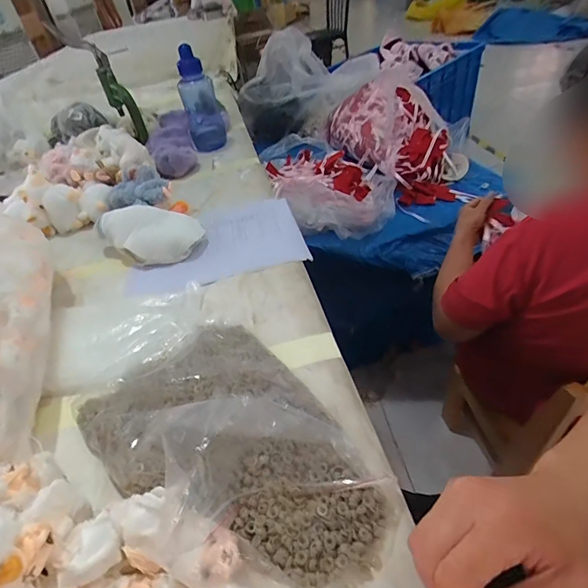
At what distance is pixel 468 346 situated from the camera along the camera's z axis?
0.811 meters

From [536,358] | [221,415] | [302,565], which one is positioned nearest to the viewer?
[302,565]

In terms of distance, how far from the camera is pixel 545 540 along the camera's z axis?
0.683ft

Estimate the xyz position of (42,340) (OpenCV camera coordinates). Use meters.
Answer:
(-0.315, 0.058, 0.483)

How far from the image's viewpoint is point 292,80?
1.317 metres

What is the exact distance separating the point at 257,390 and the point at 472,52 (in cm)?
246.6

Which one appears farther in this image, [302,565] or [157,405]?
[157,405]

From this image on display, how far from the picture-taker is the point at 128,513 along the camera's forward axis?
305mm

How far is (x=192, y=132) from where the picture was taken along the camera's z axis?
3.269 feet

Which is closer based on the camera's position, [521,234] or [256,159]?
[521,234]

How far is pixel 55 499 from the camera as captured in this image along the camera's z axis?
29.9 centimetres

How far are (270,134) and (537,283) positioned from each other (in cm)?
106.9

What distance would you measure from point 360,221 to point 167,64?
4.031ft

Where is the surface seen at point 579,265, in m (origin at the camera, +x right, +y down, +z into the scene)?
(0.385, -0.039, 0.522)

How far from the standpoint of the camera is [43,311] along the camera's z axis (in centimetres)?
50.5

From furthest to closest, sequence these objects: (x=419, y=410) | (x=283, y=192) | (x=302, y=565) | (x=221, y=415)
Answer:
1. (x=419, y=410)
2. (x=283, y=192)
3. (x=221, y=415)
4. (x=302, y=565)

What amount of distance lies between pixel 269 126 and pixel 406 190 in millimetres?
593

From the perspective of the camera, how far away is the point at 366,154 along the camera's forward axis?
3.732ft

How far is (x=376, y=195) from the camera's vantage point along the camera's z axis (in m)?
0.979

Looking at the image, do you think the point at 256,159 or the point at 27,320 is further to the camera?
the point at 256,159

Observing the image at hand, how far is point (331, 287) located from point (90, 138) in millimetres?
731

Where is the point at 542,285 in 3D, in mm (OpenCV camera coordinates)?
(357, -12, 556)

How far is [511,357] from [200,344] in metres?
0.545
